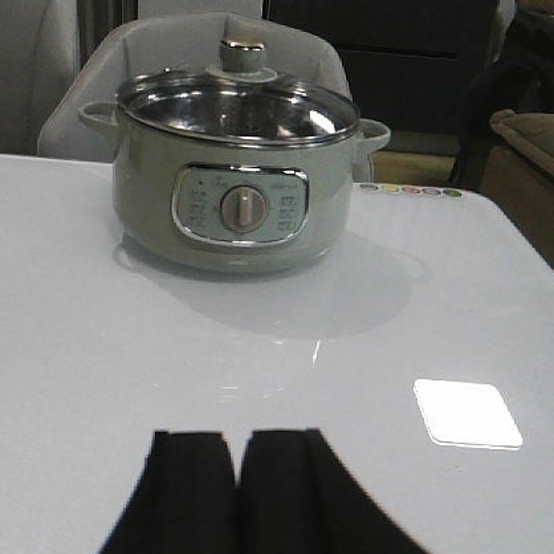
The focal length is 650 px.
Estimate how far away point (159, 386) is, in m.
0.486
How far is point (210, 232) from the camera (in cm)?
57.8
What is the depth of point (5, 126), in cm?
145.2
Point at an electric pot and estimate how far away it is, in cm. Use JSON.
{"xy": [239, 153], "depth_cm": 55.1}
